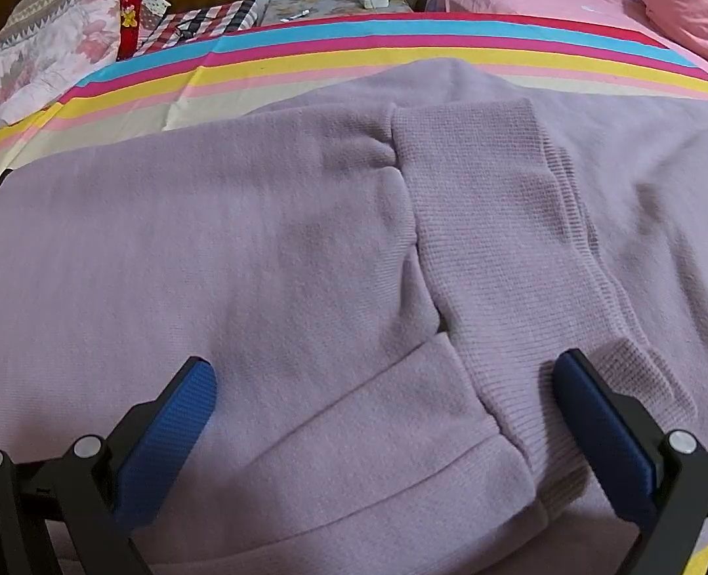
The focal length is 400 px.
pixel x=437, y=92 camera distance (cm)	20.2
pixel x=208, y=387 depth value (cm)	10.2
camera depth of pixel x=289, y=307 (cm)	11.5
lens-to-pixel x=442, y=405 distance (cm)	9.4
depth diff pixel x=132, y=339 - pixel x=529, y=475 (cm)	3.4
